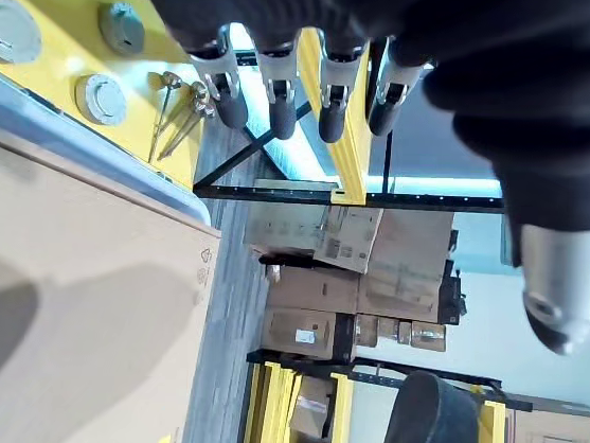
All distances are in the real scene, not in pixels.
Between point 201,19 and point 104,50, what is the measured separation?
68.0 cm

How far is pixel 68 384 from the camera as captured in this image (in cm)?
23.4

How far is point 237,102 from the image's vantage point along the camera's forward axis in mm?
147

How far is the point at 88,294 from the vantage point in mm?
246

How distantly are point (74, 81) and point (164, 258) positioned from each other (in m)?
0.426

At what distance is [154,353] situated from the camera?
0.320 metres

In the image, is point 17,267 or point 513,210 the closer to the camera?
point 513,210

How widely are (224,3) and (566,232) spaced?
0.079 meters

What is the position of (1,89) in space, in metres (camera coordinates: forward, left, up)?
(0.223, 0.188, 0.084)

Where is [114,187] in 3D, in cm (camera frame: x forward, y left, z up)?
(26.5, 14.0, 2.6)

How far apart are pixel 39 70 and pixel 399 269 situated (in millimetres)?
1420

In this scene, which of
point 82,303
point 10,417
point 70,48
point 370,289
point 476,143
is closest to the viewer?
point 476,143

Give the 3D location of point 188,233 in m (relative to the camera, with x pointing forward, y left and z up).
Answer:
(0.358, 0.115, -0.013)

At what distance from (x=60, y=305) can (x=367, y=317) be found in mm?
1647

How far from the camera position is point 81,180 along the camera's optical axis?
9.42 inches

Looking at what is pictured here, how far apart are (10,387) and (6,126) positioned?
16.7cm

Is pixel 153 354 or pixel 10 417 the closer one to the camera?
pixel 10 417

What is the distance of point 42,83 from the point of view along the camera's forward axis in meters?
0.521

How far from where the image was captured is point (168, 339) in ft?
1.116

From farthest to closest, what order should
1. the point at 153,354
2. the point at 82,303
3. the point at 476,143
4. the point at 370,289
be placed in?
the point at 370,289 → the point at 153,354 → the point at 82,303 → the point at 476,143

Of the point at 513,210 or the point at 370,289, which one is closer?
the point at 513,210

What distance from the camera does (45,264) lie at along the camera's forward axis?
0.708 feet

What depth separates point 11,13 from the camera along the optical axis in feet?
1.487
